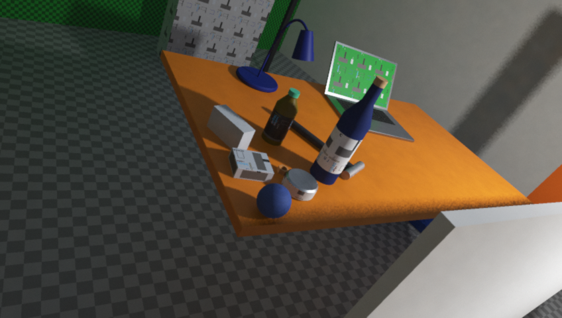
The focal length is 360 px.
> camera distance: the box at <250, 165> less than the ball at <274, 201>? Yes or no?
no
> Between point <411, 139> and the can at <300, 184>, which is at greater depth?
Between the can at <300, 184> and point <411, 139>, the one that lies farther from the camera is point <411, 139>.
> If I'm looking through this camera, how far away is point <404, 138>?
The z-distance from the camera to point <404, 138> is 1.443 m.
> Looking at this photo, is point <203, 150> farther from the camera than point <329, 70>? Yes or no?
no
